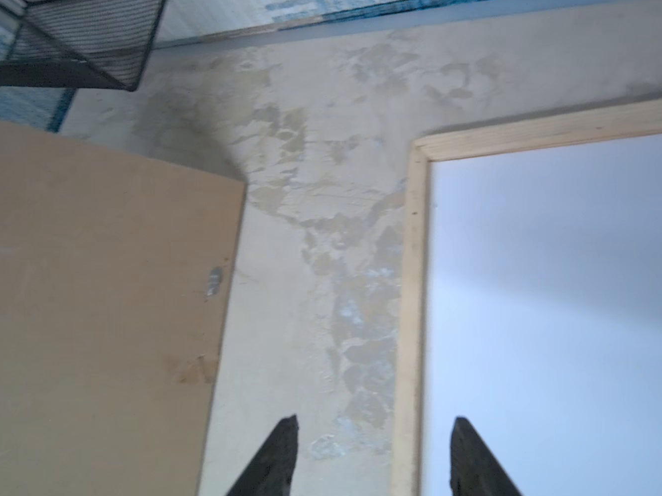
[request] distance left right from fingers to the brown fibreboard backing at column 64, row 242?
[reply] 20.9 centimeters to the left.
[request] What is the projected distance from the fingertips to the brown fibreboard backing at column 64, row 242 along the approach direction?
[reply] 14.8 centimeters.
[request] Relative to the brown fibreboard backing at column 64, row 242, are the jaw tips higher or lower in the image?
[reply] Lower.
